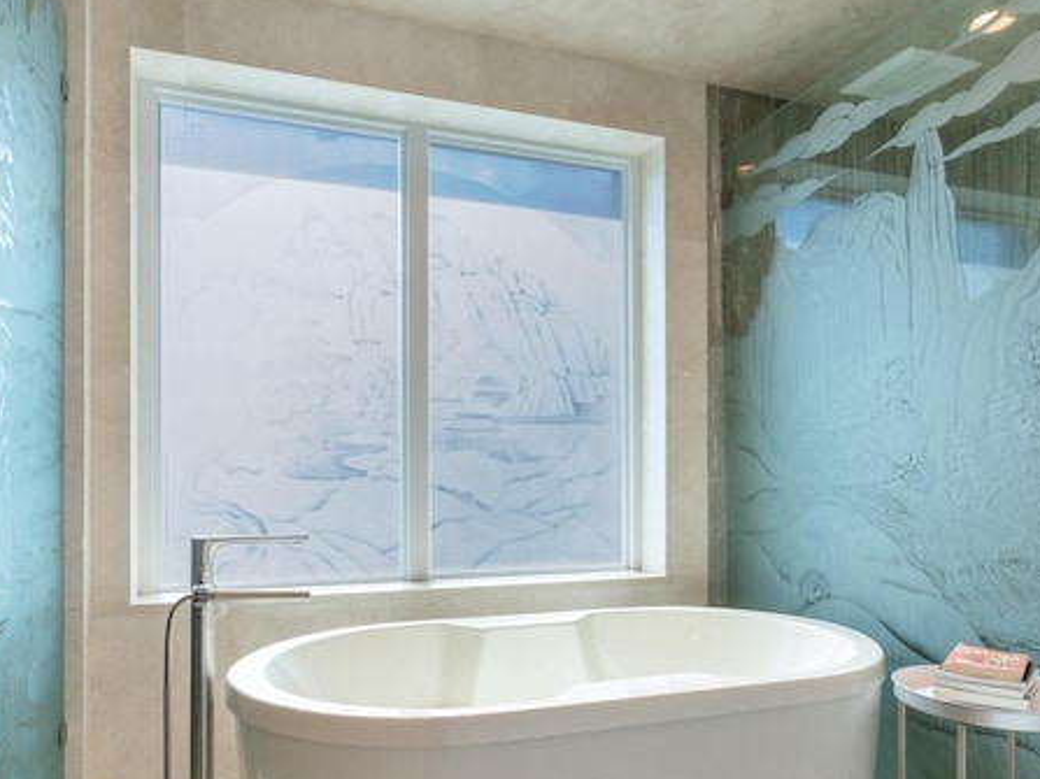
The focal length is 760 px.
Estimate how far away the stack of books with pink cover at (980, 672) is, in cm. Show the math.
Endpoints: (938, 668), (1034, 685)
Actual size ≈ 20.2 cm
Size in the image = √((1034 − 938)² + (685 − 668)²) = 97 px
Depth = focal length × actual size ÷ size in the image = 760 × 20.2 ÷ 97 = 158.3 cm
